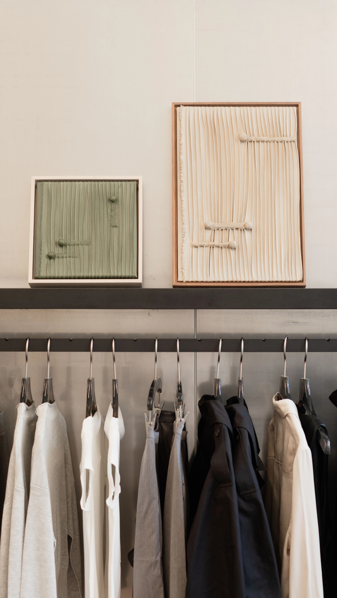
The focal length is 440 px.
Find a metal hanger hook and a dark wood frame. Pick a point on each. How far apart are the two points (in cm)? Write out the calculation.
Metal hanger hook: at (178, 360), depth: about 91.8 cm
Dark wood frame: at (176, 191), depth: about 102.6 cm
Difference across the image: about 38.2 cm
Depth difference = 102.6 - 91.8 = 10.8 cm
Distance = sqrt(difference across the image^2 + depth difference^2) = sqrt(38.2^2 + 10.8^2) = 39.7 cm
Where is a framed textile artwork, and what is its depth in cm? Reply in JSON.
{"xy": [237, 195], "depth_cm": 101.6}
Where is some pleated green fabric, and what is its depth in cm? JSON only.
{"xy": [86, 229], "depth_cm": 100.8}
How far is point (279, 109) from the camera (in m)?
1.031
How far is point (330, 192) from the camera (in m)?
1.055
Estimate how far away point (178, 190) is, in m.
1.025
